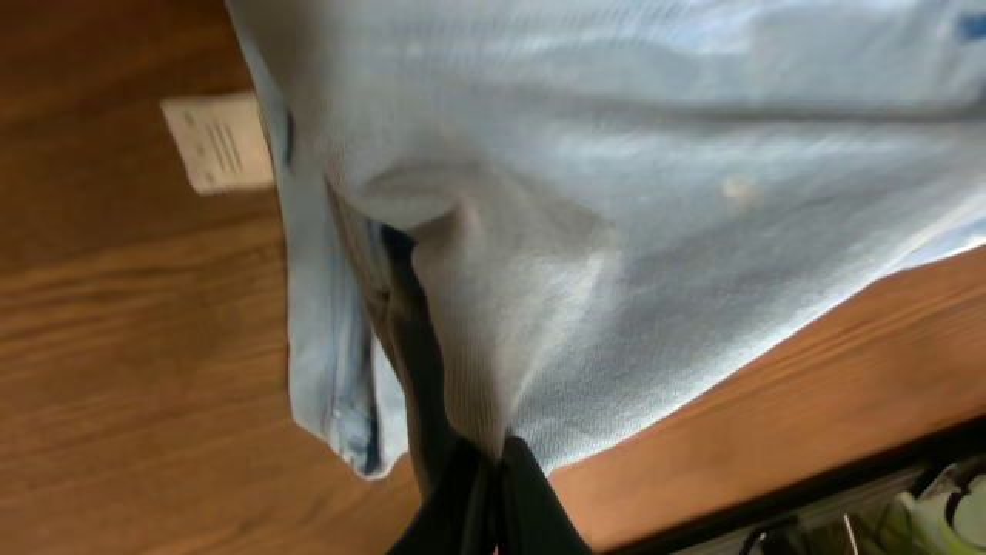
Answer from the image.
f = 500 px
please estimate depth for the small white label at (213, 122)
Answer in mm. ~136 mm
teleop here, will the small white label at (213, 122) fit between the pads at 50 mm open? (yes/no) yes
